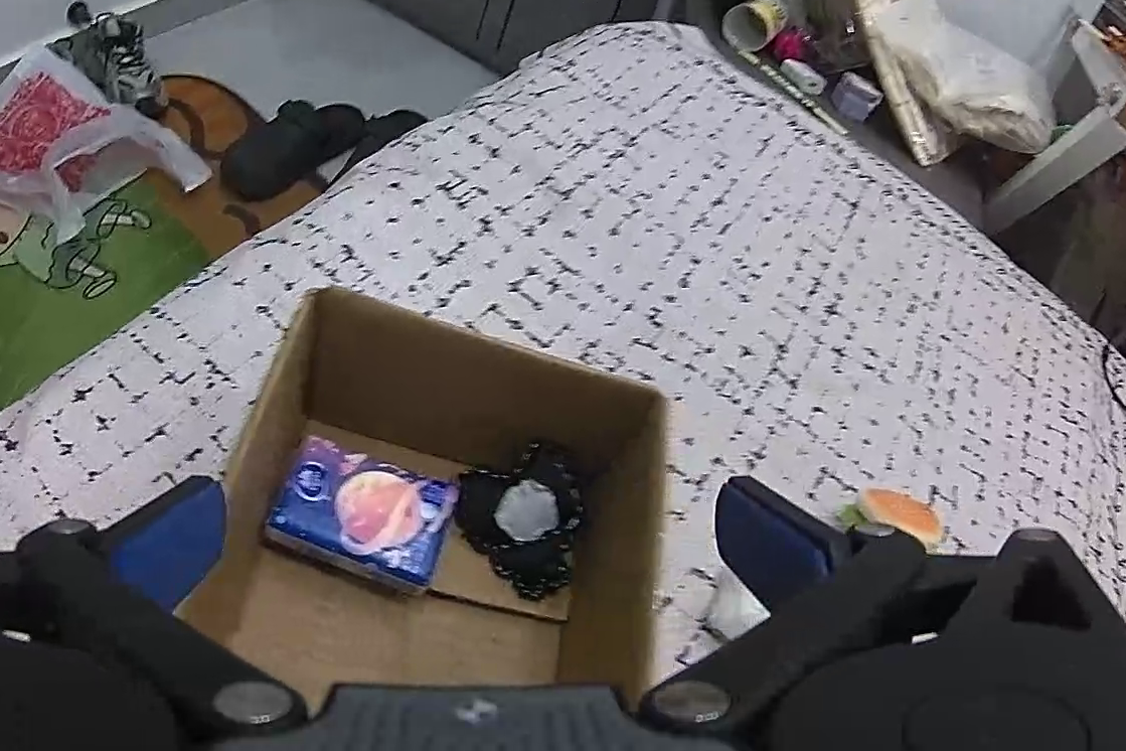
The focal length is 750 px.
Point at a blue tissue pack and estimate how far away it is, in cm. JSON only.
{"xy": [366, 515], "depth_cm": 30.3}
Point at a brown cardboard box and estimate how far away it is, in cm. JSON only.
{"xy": [433, 398], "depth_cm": 32.8}
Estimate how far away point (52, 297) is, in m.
0.882
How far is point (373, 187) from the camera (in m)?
0.468
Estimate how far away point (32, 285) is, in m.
0.883
